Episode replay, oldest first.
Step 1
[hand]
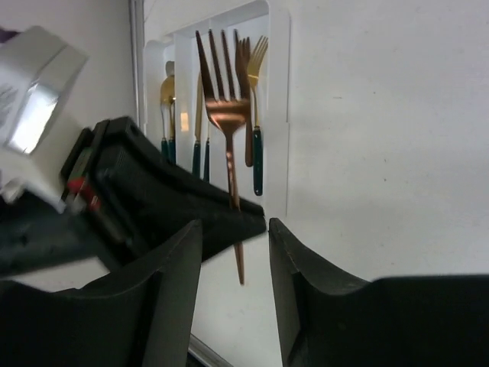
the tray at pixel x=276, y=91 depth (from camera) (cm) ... 35.8
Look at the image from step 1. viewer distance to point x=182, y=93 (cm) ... 46.2
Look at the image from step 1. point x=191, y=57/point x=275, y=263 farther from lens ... point x=191, y=57
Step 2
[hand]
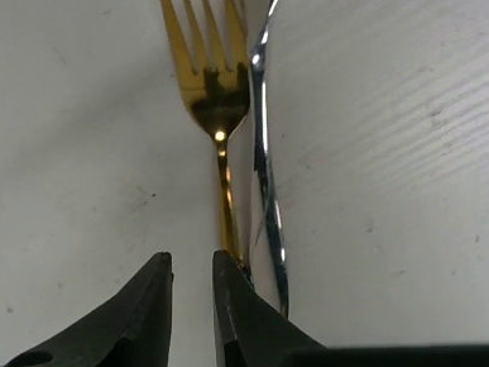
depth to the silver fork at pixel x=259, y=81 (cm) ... 16.6
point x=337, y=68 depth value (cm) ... 16.3
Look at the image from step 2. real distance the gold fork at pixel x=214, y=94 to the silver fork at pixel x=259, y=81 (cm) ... 1.6
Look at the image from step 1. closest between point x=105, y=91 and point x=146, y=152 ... point x=146, y=152
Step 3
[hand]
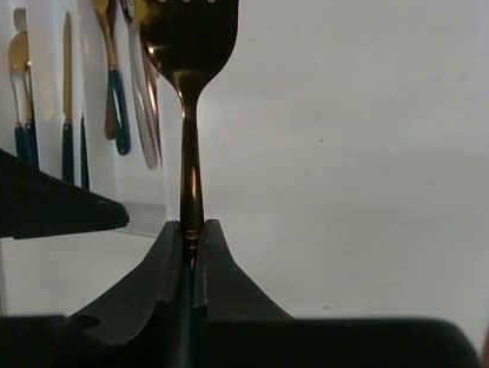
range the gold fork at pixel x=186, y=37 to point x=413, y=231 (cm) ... 25.4
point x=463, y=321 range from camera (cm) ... 31.4
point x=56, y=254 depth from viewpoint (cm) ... 54.0
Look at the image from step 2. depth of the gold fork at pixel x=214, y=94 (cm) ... 16.9
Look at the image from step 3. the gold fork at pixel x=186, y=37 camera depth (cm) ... 11.3
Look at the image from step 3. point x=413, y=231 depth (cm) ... 32.2
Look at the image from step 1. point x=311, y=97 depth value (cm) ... 33.5
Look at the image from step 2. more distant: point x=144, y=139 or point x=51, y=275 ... point x=51, y=275
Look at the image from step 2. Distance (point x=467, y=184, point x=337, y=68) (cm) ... 6.0
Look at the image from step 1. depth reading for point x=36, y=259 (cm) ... 17.9
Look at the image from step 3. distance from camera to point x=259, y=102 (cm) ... 36.9
